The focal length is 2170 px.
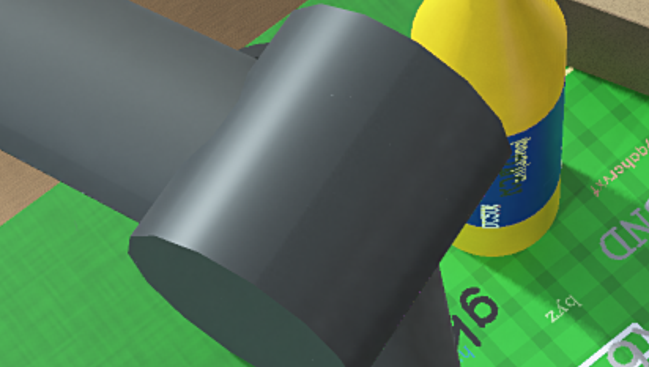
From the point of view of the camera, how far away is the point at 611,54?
48.50 inches

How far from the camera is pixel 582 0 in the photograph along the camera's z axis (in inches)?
47.11

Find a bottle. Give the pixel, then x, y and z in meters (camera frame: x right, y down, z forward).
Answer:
(503,65), at (0.085, -0.056, 1.038)

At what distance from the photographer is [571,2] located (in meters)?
1.201

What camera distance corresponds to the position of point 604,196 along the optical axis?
1.232m

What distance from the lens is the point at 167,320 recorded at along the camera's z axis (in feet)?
4.006
